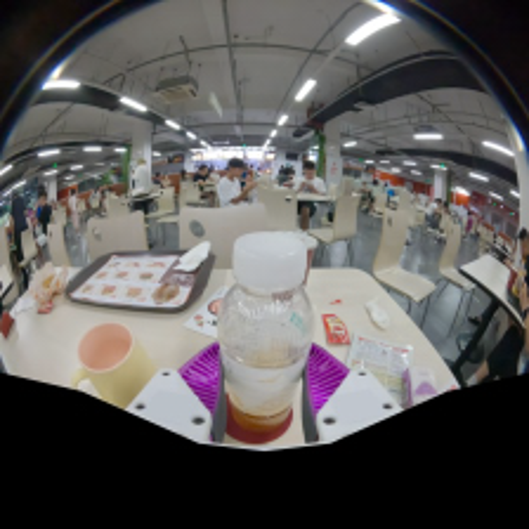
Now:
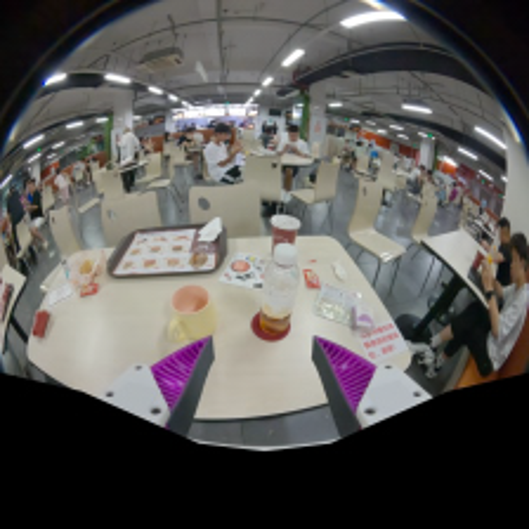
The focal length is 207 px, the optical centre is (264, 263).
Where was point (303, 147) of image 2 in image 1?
[320, 185]
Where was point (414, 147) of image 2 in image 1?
[428, 183]
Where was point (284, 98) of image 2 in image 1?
[300, 140]
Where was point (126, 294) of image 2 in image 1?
[72, 321]
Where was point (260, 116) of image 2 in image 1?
[278, 161]
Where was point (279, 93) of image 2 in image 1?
[295, 134]
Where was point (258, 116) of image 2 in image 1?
[275, 161]
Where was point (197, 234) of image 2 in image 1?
[176, 262]
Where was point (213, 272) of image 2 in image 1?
[181, 312]
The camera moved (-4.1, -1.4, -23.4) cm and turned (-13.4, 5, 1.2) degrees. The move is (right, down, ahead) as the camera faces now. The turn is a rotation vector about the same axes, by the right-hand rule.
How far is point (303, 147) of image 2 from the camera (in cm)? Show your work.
Match in image 1: (320, 185)
Lens distortion: too large to triangulate
Depth ≈ 284.6 cm
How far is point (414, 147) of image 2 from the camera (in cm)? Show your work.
Match in image 1: (428, 183)
Lens distortion: too large to triangulate
Depth ≈ 514.5 cm
